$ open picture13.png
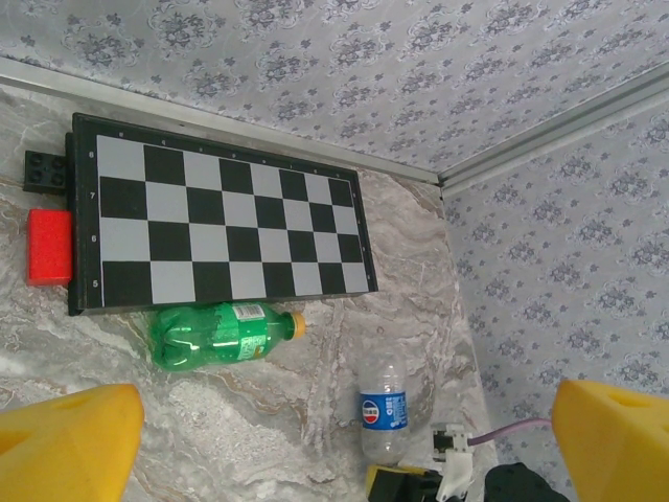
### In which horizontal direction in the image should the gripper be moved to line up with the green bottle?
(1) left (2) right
1

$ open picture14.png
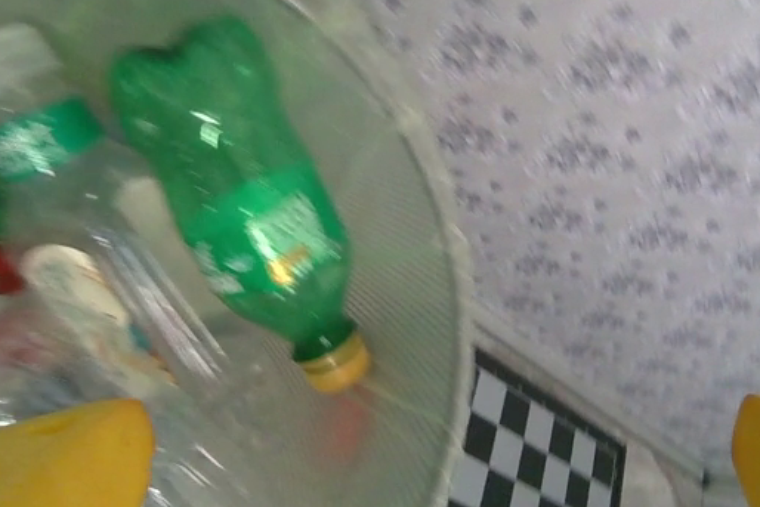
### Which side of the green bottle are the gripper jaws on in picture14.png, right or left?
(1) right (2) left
1

